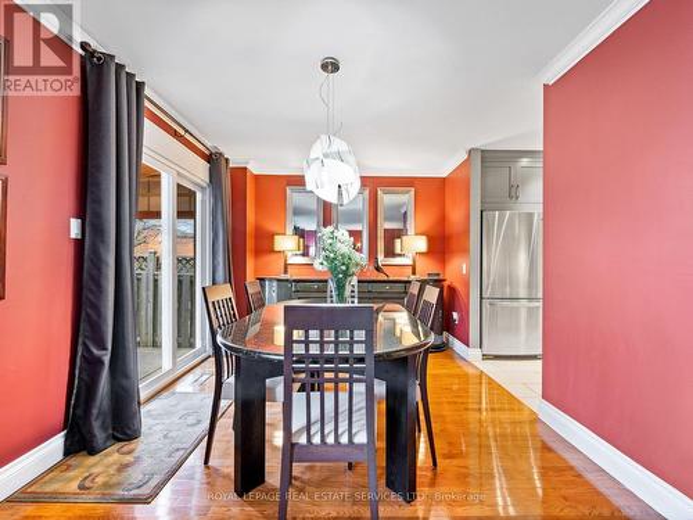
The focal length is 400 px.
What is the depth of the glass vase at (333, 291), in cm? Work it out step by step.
Opposite edges: (326, 293), (355, 293)
Physical span ≈ 18.8 cm
Span in pixels = 355 − 326 = 29 px
Depth = focal length × physical span / span in pixels = 400 × 18.8 / 29 = 259.3 cm
